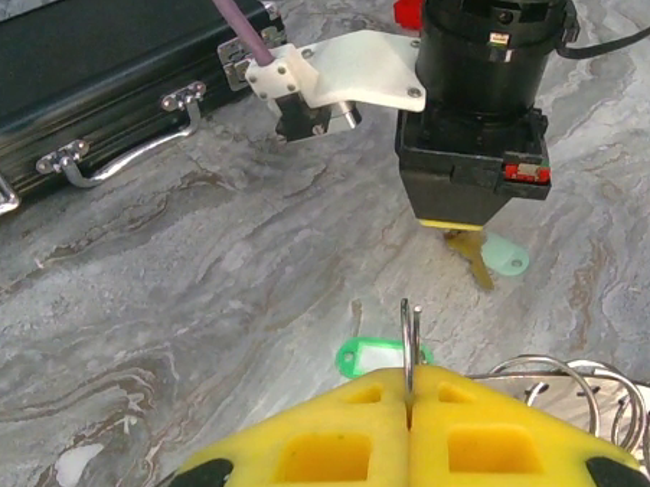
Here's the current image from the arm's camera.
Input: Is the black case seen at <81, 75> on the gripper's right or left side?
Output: left
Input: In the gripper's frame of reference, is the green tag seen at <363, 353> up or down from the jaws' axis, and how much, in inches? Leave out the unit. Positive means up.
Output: -5.1
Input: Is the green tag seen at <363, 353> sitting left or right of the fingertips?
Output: left
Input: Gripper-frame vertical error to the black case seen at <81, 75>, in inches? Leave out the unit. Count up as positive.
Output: -1.2
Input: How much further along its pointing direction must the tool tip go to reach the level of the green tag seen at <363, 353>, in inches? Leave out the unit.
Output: 6.1
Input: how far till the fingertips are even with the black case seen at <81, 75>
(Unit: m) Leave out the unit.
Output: 0.328
